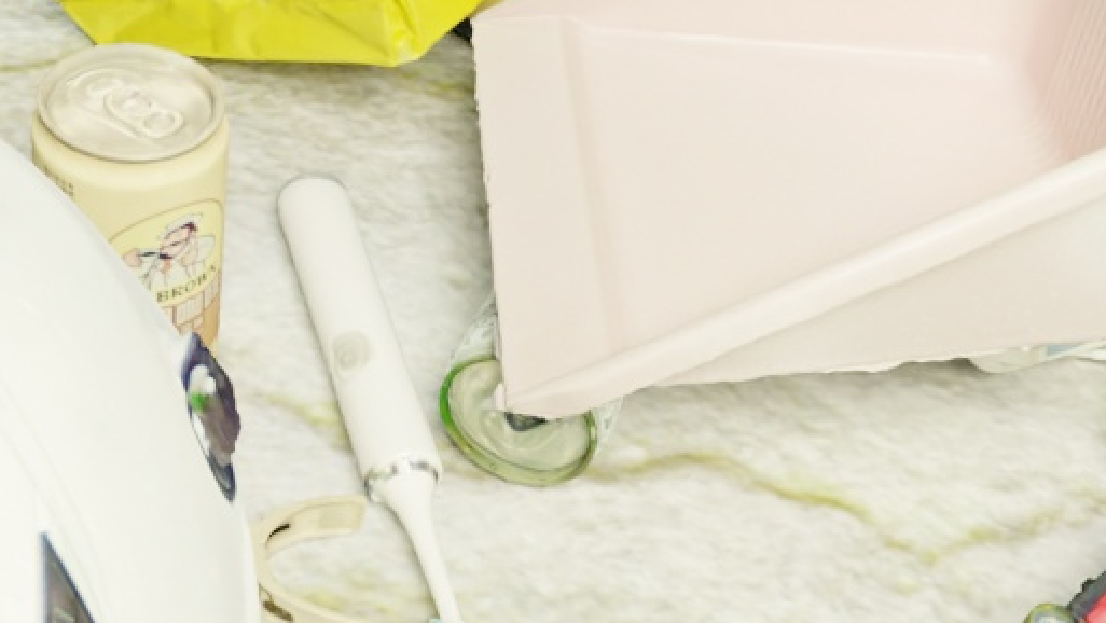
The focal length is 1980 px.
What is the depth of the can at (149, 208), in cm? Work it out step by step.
Edges: (181, 54), (181, 331)
Physical size ~ 8.7 cm
Apparent size = 331 - 54 = 277 px
Depth = focal length * physical size / apparent size = 1980 * 8.7 / 277 = 62.2 cm
